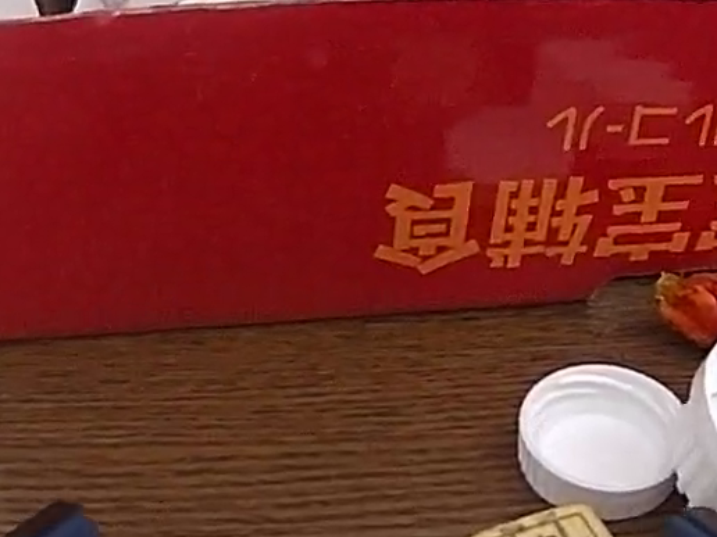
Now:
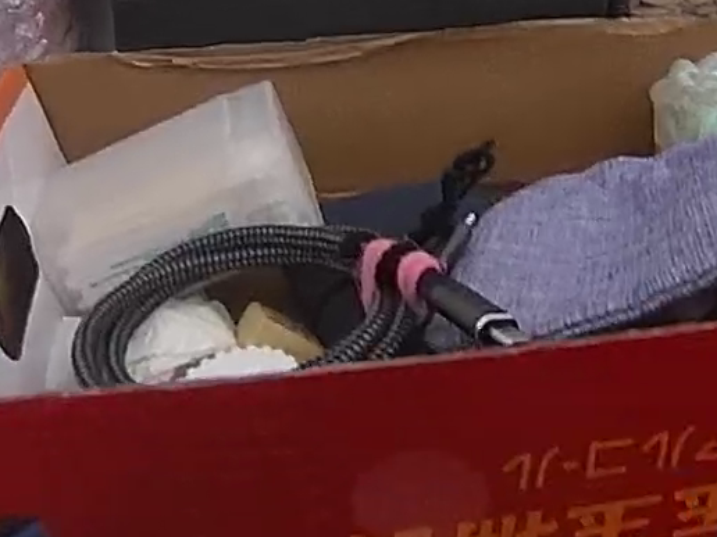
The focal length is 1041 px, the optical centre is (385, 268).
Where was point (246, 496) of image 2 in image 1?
[290, 130]
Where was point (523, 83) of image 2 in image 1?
out of view
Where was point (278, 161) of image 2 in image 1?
out of view
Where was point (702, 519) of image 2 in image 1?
out of view
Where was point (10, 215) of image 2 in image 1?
out of view
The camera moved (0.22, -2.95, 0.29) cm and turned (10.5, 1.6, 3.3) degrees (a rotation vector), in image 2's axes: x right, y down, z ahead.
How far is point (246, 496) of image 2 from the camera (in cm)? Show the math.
In image 1: (290, 130)
Lens distortion: small
With the camera's turn undone = (290, 130) rotated by (-10.5, -1.6, -3.3) degrees = (259, 328)
Disparity in y = 328 - 496 = -168 px
Pixels from centre = 328 - 268 = 60 px
Depth = (focal length · move down - pixels from centre · move ahead) / disparity = (1041 · (-2.95) - 60 · 0.29) / (-168) = (-3070.95 - 17.4) / (-168) = -3088.35 / (-168) = 18.4 cm
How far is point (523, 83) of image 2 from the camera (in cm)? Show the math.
In image 1: out of view, so can't triangulate
Estimated depth ≈ 39.4 cm
